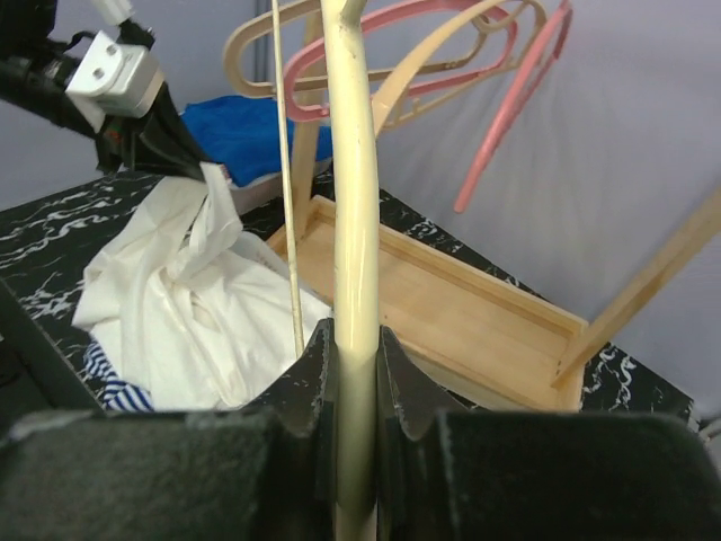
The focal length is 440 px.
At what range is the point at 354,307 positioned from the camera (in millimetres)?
115

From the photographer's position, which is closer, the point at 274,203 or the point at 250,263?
the point at 250,263

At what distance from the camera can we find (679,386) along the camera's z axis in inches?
31.05

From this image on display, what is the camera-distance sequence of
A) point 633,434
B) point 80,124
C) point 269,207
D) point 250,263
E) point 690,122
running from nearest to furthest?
point 633,434
point 80,124
point 250,263
point 690,122
point 269,207

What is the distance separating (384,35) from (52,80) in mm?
653

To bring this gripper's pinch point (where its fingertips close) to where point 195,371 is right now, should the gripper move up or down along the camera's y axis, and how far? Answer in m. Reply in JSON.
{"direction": "down", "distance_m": 0.079}

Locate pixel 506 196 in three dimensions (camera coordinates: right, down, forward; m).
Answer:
(0.268, -0.149, 0.834)

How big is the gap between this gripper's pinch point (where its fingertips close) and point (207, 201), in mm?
343

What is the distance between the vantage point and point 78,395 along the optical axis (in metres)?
0.581

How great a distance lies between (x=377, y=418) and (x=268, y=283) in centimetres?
44.0

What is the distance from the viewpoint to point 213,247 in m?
0.462

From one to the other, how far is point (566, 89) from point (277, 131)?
0.513 m

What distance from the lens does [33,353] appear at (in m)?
0.606

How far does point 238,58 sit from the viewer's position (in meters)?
0.431

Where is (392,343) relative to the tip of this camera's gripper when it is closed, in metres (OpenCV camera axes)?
(0.009, -0.001, -0.029)

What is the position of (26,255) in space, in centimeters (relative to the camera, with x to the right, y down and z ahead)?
(-55.1, -3.3, 71.0)

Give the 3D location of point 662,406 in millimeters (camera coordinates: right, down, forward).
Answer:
(517, 227, 756)

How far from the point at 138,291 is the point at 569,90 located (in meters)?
0.669

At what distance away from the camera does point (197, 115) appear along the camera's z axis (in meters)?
0.871

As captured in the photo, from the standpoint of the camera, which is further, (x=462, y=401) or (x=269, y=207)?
(x=269, y=207)

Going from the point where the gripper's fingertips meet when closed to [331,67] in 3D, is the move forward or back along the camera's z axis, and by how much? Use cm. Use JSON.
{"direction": "back", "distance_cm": 2.1}

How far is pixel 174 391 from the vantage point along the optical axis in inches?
17.28

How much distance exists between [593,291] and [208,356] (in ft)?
2.249

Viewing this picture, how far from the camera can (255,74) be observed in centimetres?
108.7

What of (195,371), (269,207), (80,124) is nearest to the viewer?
(80,124)

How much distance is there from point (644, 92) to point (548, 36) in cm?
31.0

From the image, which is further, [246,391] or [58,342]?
[58,342]
